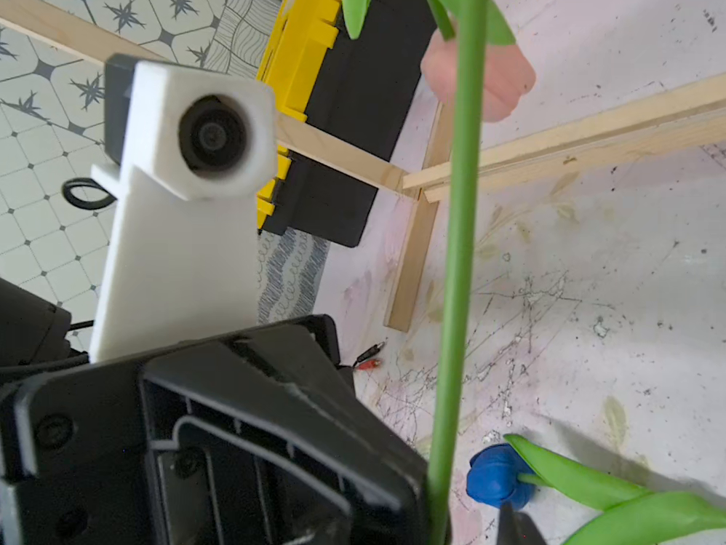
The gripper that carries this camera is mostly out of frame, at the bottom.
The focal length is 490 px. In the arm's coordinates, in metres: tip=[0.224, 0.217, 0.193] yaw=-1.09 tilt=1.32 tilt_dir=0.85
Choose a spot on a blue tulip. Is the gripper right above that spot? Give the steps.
Blue tulip: pixel (498, 478)
Where the gripper would land: (421, 541)
Error right in the image ≈ -0.133 m, after correcting for the viewing angle (in raw pixels, the point is right of the landing spot)
Error up in the image ≈ 0.066 m
Image right, in the arm's axes = (cos(yaw), sin(yaw)) = (cos(-1.09), sin(-1.09)) = (0.462, -0.887)
Image up, in the arm's axes = (-sin(yaw), cos(yaw)) = (0.887, 0.462)
Move = error right × image right + error up × image up = -0.133 × (0.462, -0.887) + 0.066 × (0.887, 0.462) = (-0.003, 0.148) m
Target = tip + move = (0.224, 0.217) + (-0.003, 0.148) = (0.221, 0.365) m
Distance to move = √((-0.003)² + 0.148²) = 0.148 m
Lined up (within 0.02 m)? 0.148 ≥ 0.02, so no
